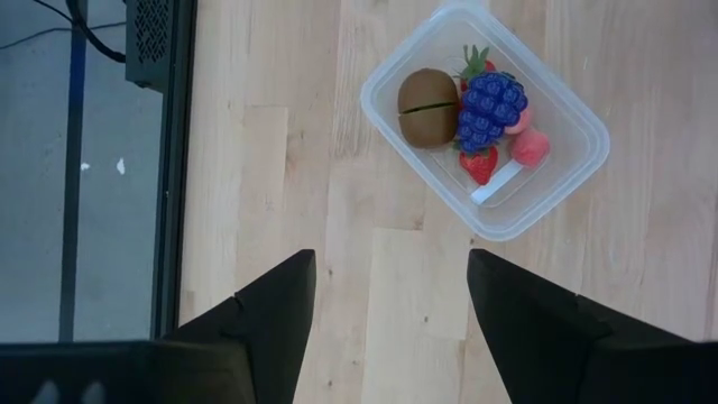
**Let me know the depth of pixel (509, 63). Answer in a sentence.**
The distance between the camera and pixel (509, 63) comes out to 0.286 m.

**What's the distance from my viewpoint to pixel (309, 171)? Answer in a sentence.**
Seen from the camera, pixel (309, 171) lies at a depth of 0.361 m.

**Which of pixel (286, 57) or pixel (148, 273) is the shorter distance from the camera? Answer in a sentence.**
Between pixel (286, 57) and pixel (148, 273), the one closer to the camera is pixel (286, 57).

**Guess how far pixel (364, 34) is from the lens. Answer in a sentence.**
The distance between the camera and pixel (364, 34) comes out to 0.349 m.

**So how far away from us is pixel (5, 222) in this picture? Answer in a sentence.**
The estimated depth of pixel (5, 222) from the camera is 1.488 m.

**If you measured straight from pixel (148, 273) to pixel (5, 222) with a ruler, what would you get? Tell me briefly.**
The distance of pixel (148, 273) from pixel (5, 222) is about 0.714 m.

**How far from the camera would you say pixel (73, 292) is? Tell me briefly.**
Pixel (73, 292) sits 1.430 m from the camera.

